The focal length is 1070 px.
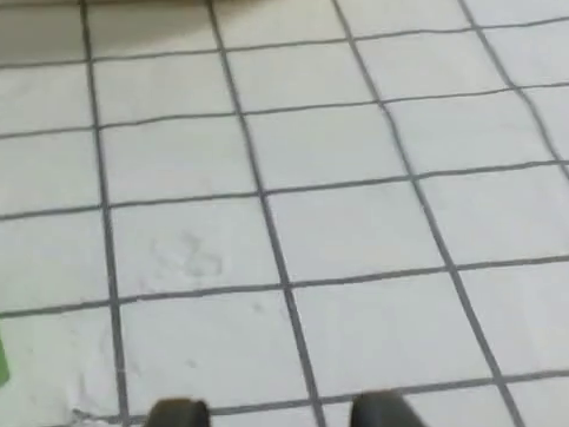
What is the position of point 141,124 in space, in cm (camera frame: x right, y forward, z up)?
(-4.7, 35.3, 3.0)

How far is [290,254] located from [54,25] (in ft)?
0.487

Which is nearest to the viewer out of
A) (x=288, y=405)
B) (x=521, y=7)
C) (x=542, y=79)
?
(x=288, y=405)

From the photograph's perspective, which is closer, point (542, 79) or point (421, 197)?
point (421, 197)

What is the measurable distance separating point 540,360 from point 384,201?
7.1 centimetres

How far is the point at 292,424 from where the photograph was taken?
0.264 meters

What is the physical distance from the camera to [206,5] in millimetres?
410

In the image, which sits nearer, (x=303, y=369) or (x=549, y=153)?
(x=303, y=369)

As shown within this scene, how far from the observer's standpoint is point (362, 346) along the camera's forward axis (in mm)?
283

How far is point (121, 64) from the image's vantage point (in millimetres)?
378

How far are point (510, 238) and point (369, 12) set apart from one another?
5.09 inches

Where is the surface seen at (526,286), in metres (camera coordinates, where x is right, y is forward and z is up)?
(0.067, 0.302, -0.020)

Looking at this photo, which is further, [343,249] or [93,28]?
[93,28]

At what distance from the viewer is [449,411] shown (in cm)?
26.9

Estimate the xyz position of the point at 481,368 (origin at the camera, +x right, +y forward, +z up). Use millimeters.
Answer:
(51, 279, -40)

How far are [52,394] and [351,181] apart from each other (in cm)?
11.7

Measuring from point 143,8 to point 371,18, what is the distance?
87mm

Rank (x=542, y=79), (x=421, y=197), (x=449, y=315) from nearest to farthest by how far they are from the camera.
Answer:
(x=449, y=315), (x=421, y=197), (x=542, y=79)

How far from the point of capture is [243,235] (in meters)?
0.313

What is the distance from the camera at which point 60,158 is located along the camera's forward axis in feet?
1.107

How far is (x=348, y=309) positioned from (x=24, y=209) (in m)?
0.103

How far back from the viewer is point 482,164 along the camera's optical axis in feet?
1.121

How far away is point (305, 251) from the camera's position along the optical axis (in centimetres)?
30.9
